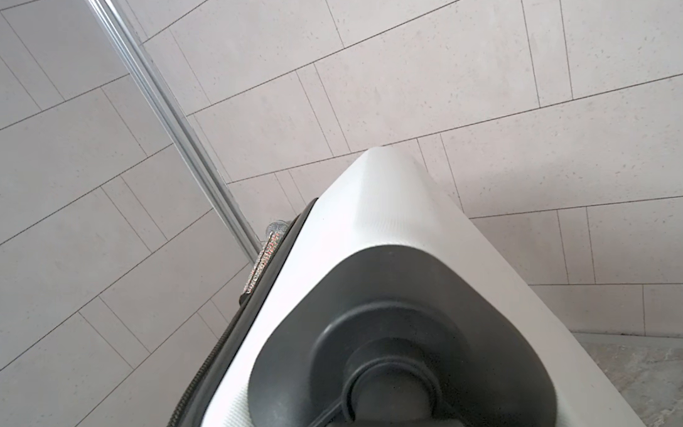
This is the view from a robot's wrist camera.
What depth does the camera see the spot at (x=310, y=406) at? approximately 11.7 centimetres
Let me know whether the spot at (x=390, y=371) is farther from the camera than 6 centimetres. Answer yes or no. yes
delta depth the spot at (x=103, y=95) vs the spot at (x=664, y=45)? approximately 40.6 centimetres
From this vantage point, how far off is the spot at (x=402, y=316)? approximately 11.2 centimetres
